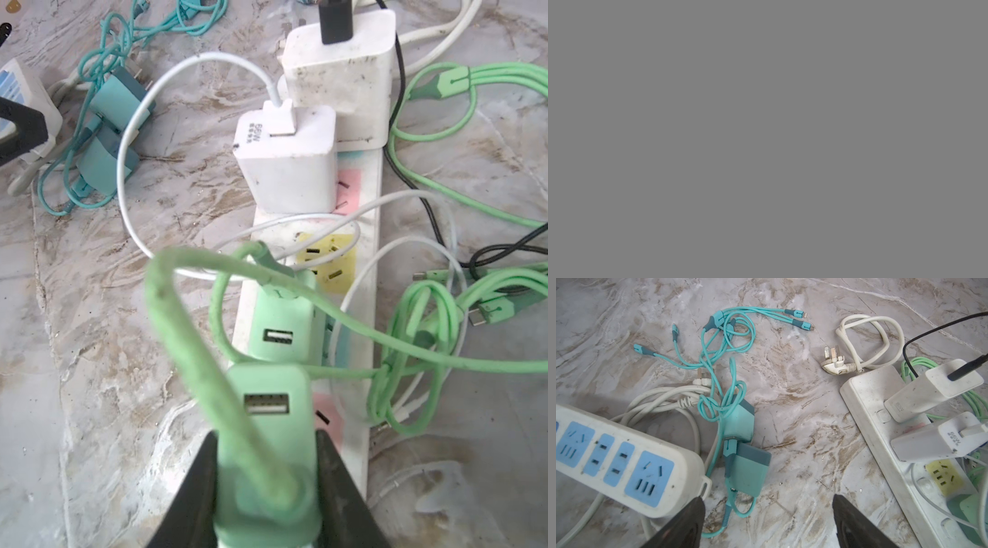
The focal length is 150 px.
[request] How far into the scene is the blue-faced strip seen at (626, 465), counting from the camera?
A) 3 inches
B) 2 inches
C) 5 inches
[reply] C)
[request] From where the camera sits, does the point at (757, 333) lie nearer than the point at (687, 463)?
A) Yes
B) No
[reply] B)
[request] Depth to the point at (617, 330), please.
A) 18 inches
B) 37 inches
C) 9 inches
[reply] C)
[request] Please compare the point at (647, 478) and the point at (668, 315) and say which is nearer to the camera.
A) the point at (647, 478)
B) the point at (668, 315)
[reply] A)
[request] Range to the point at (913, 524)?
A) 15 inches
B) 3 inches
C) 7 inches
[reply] C)
